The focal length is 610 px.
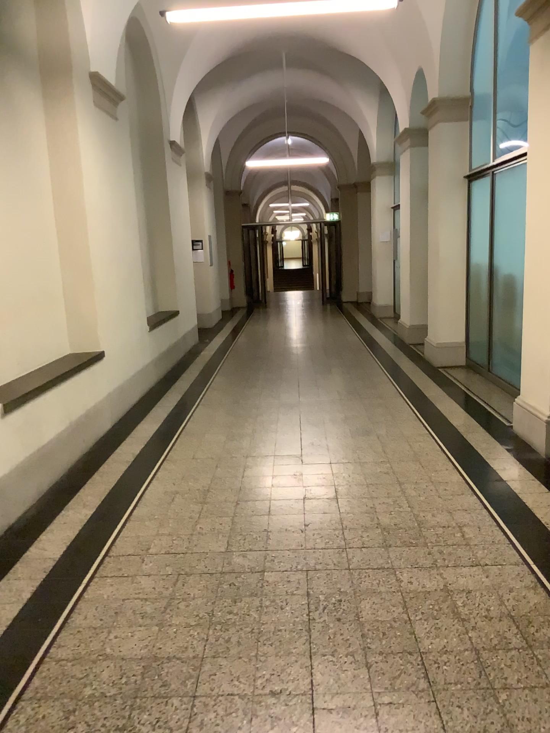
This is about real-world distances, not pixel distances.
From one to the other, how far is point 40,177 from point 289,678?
152 inches

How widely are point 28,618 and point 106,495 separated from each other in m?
1.31

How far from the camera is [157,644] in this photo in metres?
2.35

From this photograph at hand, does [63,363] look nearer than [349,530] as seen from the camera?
No

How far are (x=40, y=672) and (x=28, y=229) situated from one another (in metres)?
3.12

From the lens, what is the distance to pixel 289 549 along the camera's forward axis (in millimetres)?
3045

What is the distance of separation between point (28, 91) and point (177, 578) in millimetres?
3663

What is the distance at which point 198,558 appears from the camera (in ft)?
9.84

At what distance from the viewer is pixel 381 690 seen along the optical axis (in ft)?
6.78

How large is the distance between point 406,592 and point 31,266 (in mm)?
3370

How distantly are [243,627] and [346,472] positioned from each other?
1.75m

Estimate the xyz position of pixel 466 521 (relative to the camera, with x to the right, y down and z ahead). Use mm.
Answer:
(1030, 868, 3246)

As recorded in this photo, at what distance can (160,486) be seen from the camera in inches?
154

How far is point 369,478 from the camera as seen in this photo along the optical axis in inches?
154

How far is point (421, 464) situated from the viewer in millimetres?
4125

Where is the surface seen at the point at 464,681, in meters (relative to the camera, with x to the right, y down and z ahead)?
(0.65, 1.11, 2.08)

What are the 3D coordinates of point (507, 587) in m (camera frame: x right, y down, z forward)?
(1.01, 0.99, 2.63)

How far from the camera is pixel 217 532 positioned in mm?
3266

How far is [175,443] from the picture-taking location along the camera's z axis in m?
4.77
